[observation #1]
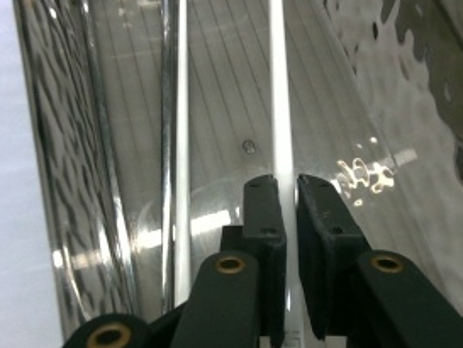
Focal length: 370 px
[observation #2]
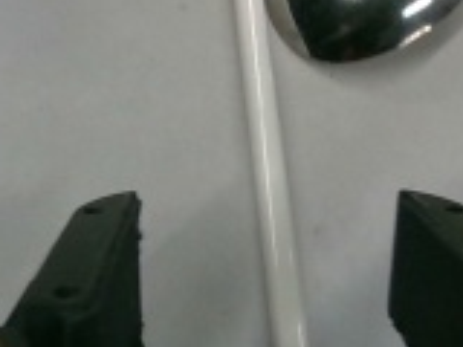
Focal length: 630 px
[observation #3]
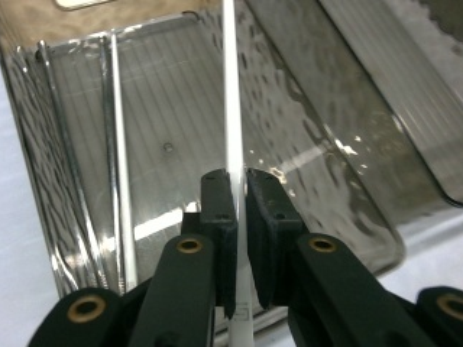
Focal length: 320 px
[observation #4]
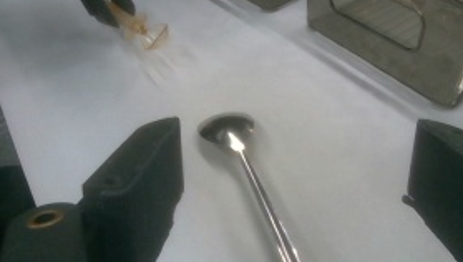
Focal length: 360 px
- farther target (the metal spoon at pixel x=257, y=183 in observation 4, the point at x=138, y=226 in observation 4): metal spoon at pixel x=257, y=183 in observation 4
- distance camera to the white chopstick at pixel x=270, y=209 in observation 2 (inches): 5.3
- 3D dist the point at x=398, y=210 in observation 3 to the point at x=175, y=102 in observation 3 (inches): 7.1
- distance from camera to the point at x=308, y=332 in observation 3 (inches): 2.6
